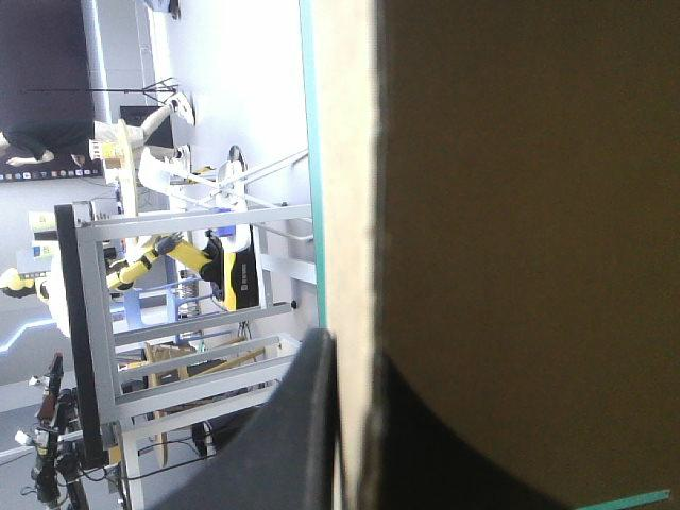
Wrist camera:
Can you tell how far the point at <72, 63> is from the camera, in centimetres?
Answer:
452.0
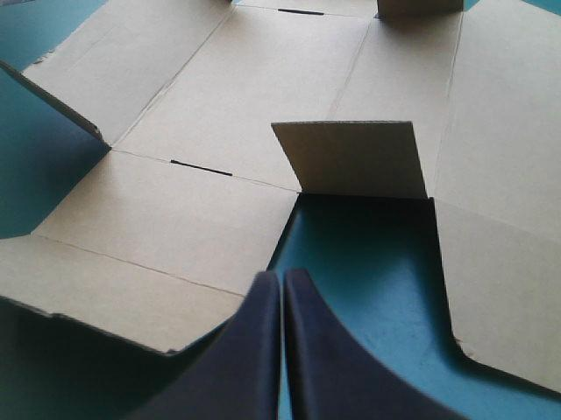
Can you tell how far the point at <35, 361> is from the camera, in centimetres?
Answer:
26.0
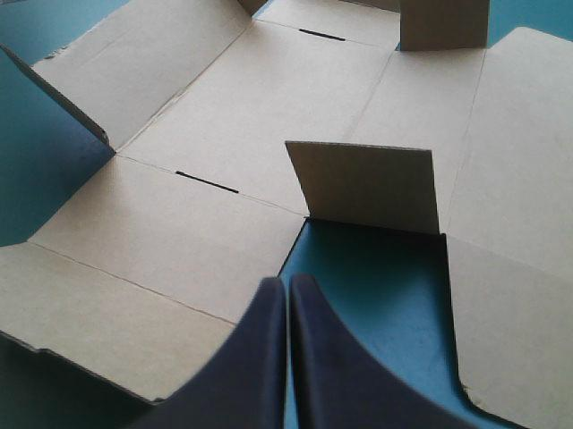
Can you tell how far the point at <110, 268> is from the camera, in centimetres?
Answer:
31.2
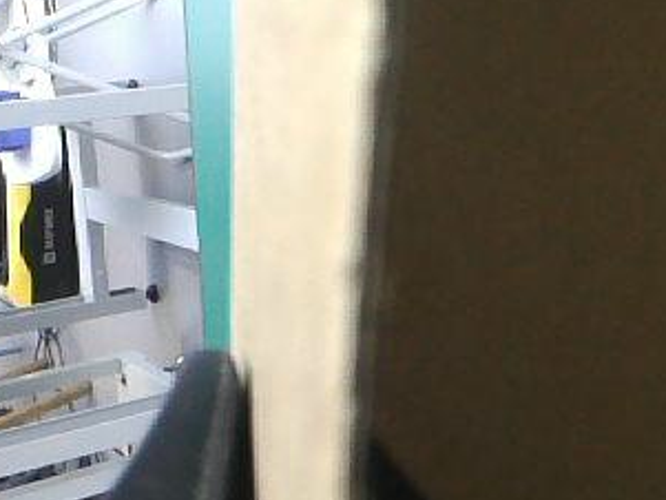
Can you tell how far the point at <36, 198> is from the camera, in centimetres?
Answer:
290.2
